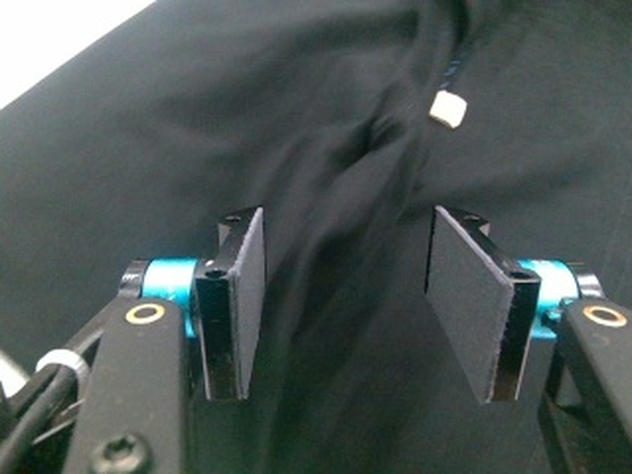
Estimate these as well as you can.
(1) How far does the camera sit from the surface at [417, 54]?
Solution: The camera is 0.202 m from the surface at [417, 54].
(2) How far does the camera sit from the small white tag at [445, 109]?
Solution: The camera is 0.192 m from the small white tag at [445, 109].
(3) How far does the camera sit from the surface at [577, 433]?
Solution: The camera is 0.068 m from the surface at [577, 433].
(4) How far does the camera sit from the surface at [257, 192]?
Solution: The camera is 0.166 m from the surface at [257, 192].
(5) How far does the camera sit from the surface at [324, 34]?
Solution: The camera is 0.203 m from the surface at [324, 34].
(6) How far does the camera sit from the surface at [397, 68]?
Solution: The camera is 0.199 m from the surface at [397, 68].
